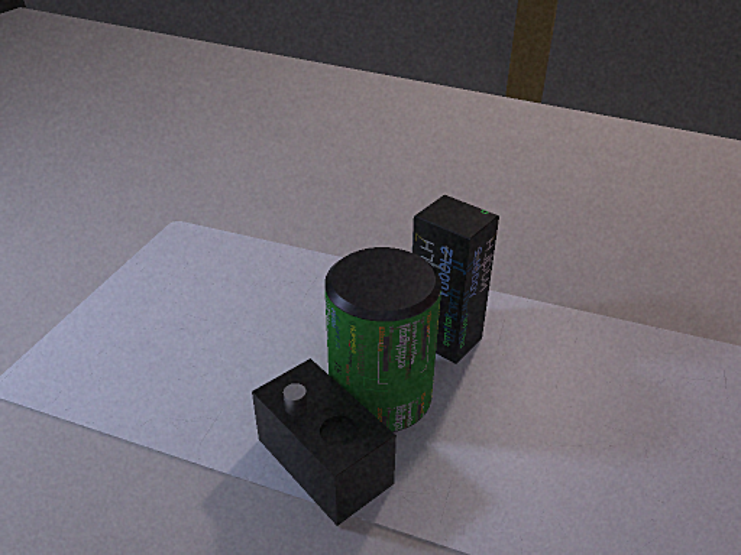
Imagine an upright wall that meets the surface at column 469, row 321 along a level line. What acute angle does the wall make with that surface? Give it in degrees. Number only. 0
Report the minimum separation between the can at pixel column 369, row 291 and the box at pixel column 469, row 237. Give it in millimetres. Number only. 25
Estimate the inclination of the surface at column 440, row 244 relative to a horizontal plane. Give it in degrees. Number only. 90
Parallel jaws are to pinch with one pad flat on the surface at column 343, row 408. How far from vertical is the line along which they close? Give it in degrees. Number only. 1
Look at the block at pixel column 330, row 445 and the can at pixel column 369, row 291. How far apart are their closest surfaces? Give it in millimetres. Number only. 6
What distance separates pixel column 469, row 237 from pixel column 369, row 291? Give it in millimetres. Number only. 83
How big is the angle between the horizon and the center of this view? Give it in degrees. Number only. 38
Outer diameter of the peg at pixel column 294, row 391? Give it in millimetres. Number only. 14
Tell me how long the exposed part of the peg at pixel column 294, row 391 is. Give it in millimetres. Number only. 14
